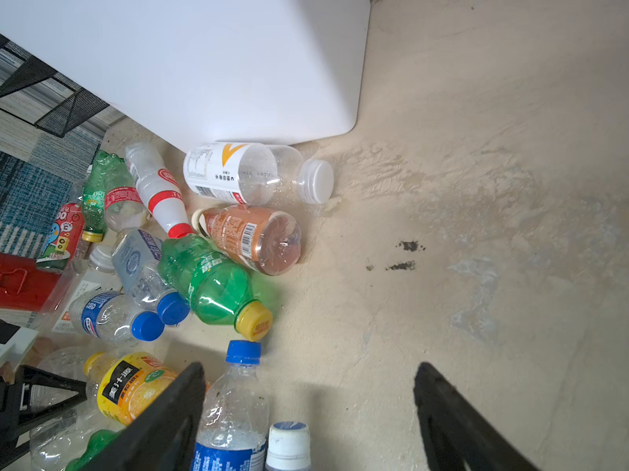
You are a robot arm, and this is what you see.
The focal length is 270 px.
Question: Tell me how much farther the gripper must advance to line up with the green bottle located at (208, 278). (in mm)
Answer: 144 mm.

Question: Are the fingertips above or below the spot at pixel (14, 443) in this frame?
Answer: Above.

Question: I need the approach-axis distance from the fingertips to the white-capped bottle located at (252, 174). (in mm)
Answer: 216 mm.

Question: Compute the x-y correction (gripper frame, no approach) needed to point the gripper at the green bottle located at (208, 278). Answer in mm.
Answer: 98 mm to the left, then 60 mm down.

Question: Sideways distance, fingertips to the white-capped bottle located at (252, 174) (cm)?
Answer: 6.3 cm to the left.

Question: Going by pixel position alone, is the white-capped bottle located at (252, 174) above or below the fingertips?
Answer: Above.

